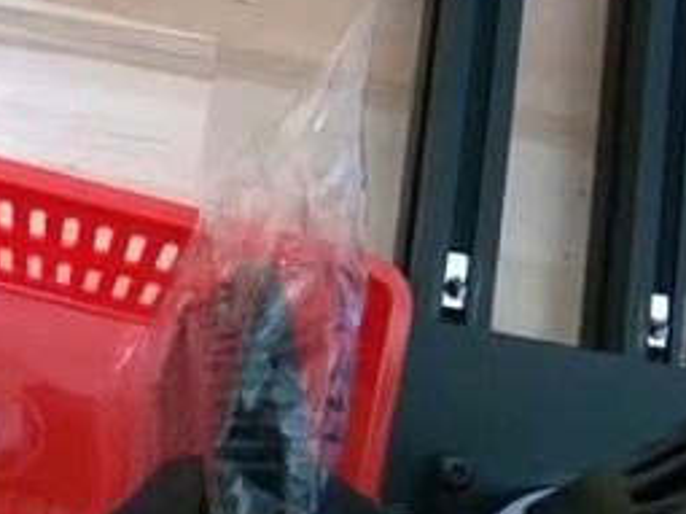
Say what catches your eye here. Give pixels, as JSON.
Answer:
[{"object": "clear packet", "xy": [270, 364]}]

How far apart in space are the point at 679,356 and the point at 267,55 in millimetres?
132

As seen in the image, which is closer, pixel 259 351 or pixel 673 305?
pixel 259 351

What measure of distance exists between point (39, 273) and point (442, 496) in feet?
0.35

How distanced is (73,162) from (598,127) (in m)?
0.15

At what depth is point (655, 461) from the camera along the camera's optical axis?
15.3cm

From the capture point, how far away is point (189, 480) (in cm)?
9.2

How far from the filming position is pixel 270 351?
0.09 m

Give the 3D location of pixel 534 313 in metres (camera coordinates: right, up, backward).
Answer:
(0.050, -0.016, -0.254)

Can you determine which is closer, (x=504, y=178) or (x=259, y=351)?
(x=259, y=351)

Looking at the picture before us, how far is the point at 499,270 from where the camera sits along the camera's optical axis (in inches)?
9.95

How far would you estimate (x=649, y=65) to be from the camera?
10.12 inches

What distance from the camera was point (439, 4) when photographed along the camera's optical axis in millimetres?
252

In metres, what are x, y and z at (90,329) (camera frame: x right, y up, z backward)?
(-0.064, -0.018, -0.212)

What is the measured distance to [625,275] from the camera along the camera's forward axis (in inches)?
9.58

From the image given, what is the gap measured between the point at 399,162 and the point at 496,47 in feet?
0.12

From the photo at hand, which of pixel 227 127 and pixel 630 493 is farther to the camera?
pixel 227 127

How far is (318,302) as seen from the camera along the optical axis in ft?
0.29
